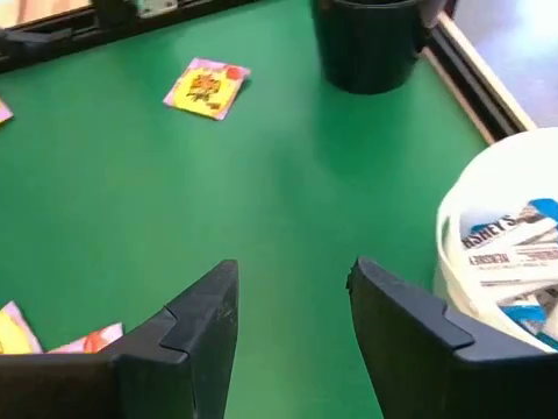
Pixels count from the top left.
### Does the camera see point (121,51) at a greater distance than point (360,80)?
Yes.

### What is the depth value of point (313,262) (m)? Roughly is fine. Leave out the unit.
0.34

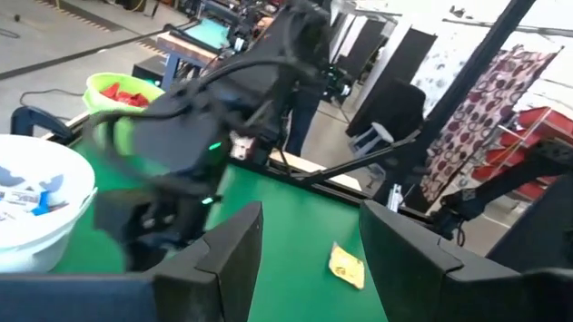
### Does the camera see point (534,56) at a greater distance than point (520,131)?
No.

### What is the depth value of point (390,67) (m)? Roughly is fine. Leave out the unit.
3.84

